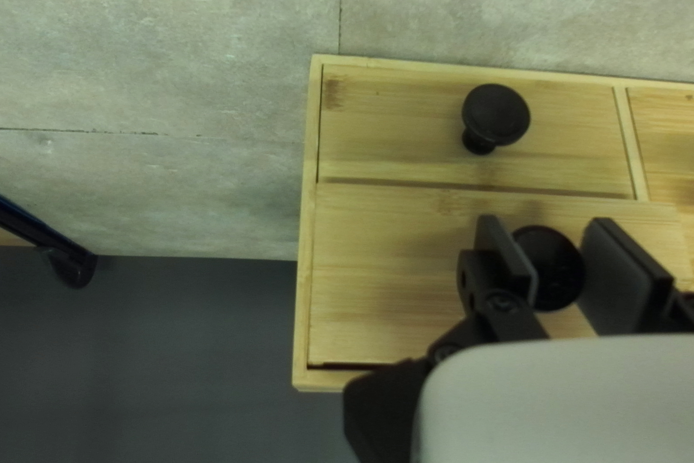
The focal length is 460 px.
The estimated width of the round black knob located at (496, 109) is 1 inch.
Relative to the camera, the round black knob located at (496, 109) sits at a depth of 8 inches.
